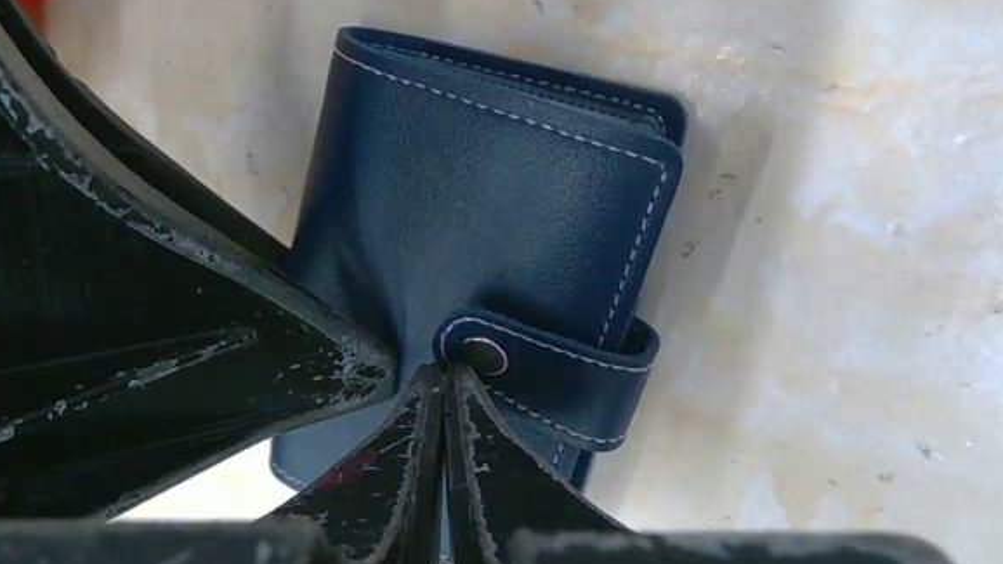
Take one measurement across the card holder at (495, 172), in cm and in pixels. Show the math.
Real size ≈ 7.0 cm
Edges: (301, 216), (638, 293)
Size in pixels = sqrt((638 - 301)^2 + (293 - 216)^2) = 346 px
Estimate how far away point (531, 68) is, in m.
0.148
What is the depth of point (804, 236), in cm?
13.5
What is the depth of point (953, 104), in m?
0.120
